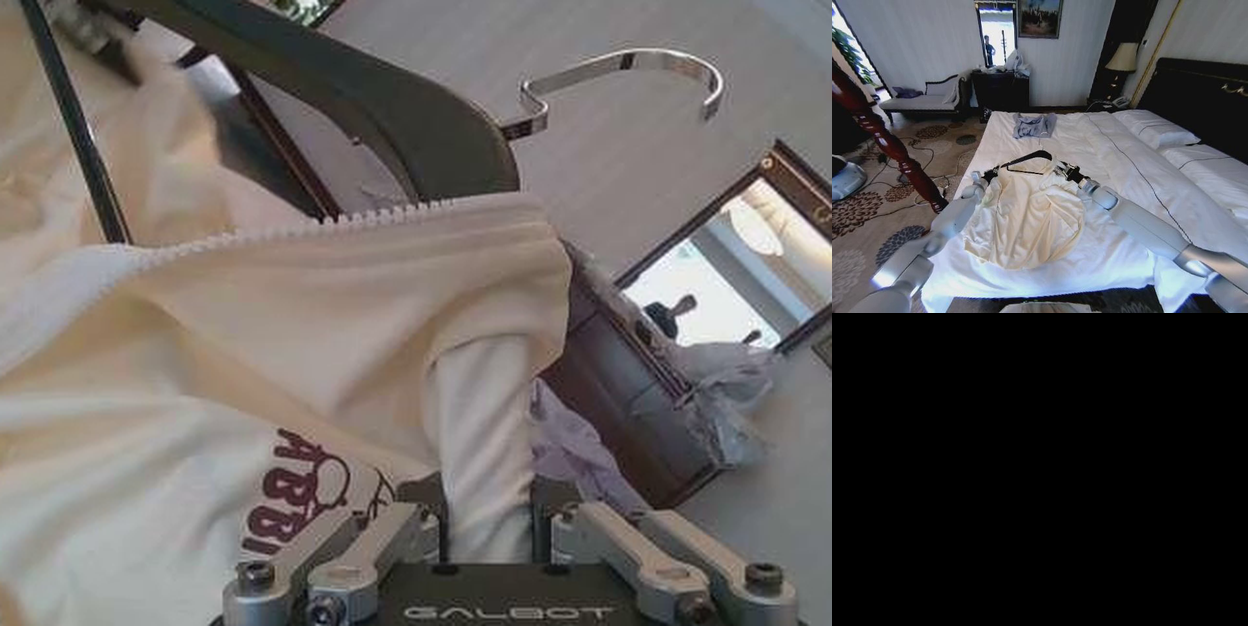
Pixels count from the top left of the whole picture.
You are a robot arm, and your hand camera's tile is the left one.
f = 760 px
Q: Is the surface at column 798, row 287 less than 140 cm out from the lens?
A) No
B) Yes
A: A
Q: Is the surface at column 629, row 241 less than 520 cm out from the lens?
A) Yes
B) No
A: A
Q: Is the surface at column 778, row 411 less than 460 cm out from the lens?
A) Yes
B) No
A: A
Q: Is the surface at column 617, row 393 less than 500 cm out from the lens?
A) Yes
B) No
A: A
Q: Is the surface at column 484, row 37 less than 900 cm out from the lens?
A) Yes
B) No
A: A
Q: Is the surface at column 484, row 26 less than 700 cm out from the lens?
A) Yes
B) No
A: A
